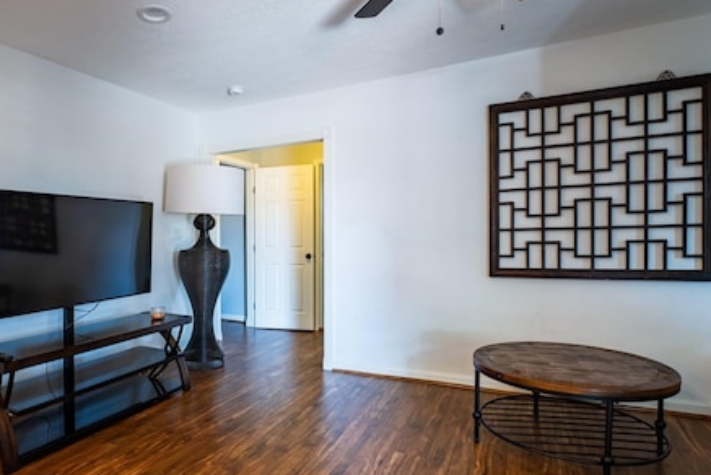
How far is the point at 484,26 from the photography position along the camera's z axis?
295 centimetres

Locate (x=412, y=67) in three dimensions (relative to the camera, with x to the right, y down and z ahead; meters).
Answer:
(0.40, -1.28, 3.53)

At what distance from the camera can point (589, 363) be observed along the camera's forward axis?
2501 mm

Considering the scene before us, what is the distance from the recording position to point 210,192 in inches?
145

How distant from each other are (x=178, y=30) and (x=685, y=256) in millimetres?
3412

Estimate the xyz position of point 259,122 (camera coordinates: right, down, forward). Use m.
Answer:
(-0.92, -1.07, 4.14)

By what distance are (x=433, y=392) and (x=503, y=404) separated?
18.5 inches

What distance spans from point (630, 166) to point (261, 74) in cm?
262

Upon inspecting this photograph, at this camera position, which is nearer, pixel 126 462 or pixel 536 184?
pixel 126 462

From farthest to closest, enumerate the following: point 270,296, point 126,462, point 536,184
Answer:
point 270,296 → point 536,184 → point 126,462

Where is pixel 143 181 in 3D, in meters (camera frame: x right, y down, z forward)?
(-1.88, -0.50, 3.73)

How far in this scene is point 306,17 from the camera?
8.59 ft

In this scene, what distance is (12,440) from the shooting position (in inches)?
76.8

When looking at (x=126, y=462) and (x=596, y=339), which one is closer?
(x=126, y=462)

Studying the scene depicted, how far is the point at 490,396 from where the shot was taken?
133 inches

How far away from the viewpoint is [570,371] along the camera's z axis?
235cm

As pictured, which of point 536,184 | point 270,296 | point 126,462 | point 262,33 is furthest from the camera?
point 270,296

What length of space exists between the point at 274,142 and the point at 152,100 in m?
1.15

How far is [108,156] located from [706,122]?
4079mm

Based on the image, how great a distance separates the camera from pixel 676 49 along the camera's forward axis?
3126 millimetres

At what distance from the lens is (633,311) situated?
10.4 feet

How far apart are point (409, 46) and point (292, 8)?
0.93 metres

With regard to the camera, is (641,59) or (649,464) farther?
(641,59)
